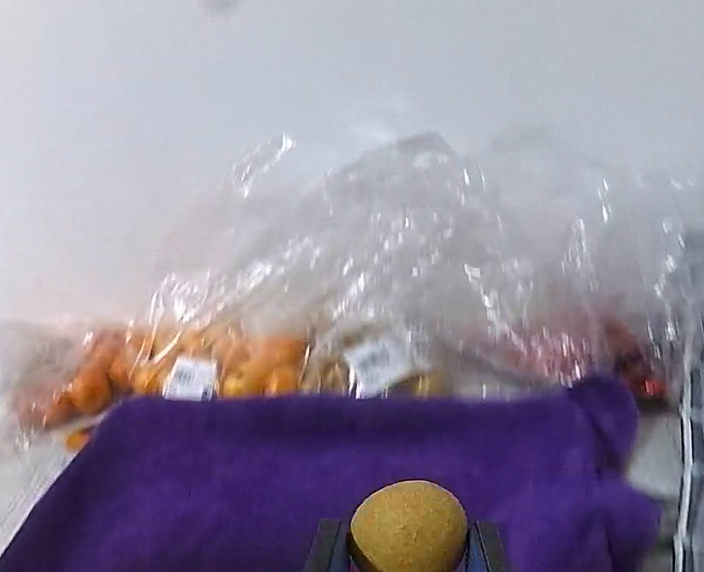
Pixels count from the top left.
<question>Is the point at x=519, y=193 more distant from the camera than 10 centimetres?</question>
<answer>yes</answer>
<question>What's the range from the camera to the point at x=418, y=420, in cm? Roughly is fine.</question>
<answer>The point at x=418, y=420 appears at a camera distance of 31 centimetres.</answer>
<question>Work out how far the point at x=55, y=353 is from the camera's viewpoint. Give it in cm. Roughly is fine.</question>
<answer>The distance between the lens and the point at x=55, y=353 is 44 centimetres.</answer>
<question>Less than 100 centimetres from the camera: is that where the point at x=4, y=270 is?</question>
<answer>yes</answer>
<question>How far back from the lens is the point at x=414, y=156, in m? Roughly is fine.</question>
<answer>The point at x=414, y=156 lies at roughly 0.42 metres from the camera.</answer>
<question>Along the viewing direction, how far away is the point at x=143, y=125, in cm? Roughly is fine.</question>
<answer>The point at x=143, y=125 sits 45 centimetres from the camera.</answer>
